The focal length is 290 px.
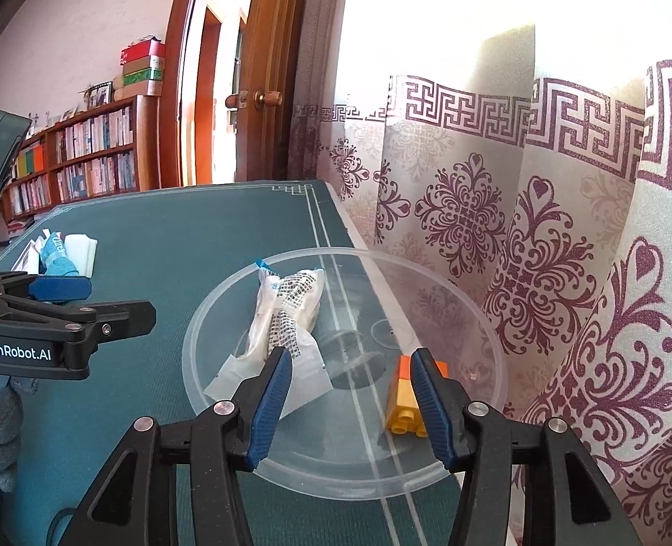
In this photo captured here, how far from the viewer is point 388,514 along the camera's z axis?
110 millimetres

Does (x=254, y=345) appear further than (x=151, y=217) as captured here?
No

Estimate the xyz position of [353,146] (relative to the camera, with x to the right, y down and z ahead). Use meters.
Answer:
(0.029, -0.219, 0.460)

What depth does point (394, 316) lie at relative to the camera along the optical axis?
0.253m

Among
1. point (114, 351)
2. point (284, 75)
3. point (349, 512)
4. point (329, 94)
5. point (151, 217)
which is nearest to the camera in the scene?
point (349, 512)

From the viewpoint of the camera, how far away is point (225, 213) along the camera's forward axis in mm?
438

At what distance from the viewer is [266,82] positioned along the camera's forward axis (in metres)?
0.761

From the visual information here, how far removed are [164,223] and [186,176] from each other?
1.369m

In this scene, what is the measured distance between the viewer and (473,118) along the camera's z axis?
0.248 meters

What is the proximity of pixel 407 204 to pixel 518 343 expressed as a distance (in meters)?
0.179

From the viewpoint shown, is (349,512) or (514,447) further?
(349,512)

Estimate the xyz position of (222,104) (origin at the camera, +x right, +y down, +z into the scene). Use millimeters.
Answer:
(-1184, -1726, 2387)

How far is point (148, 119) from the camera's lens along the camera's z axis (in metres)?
1.128

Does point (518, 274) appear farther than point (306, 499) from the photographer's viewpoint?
Yes

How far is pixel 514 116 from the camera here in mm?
195

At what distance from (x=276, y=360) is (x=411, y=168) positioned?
24.2 centimetres

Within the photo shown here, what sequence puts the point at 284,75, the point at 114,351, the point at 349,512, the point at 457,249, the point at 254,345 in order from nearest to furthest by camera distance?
1. the point at 349,512
2. the point at 254,345
3. the point at 114,351
4. the point at 457,249
5. the point at 284,75

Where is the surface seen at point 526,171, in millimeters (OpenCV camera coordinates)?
(126, -69, 151)

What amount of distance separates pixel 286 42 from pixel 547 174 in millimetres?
1096

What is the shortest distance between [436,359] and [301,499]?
5.82 inches

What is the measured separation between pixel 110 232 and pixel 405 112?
0.475 metres

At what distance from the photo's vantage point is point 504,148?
0.219m

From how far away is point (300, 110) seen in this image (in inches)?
37.89
